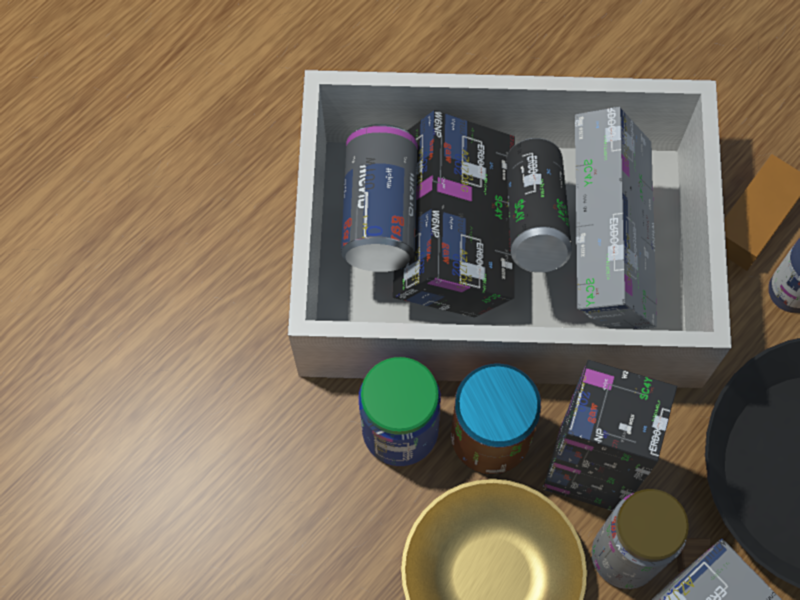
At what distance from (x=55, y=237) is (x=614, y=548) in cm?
62.0

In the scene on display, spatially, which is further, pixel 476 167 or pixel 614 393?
pixel 476 167

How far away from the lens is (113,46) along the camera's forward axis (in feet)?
4.572

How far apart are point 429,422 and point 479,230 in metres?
0.196

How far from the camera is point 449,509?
3.937 ft

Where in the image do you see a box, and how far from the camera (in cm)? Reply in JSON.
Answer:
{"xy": [459, 219], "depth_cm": 122.5}

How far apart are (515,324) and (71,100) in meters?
0.509

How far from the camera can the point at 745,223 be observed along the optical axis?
4.199 ft

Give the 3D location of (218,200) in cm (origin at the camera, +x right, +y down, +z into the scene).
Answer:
(-18.0, -9.9, 133.2)

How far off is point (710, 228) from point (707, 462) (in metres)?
0.208

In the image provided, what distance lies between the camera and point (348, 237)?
1.190m

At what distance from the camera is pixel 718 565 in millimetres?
1007

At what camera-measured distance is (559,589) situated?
3.878 ft

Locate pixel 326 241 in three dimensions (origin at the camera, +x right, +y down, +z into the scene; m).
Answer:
(-0.072, -0.057, 1.312)

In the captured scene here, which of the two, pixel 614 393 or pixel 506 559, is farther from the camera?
pixel 506 559

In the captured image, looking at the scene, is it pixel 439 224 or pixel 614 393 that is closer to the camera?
pixel 614 393

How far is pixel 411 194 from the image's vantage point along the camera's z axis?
1.212m

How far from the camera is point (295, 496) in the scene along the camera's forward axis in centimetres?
122.7
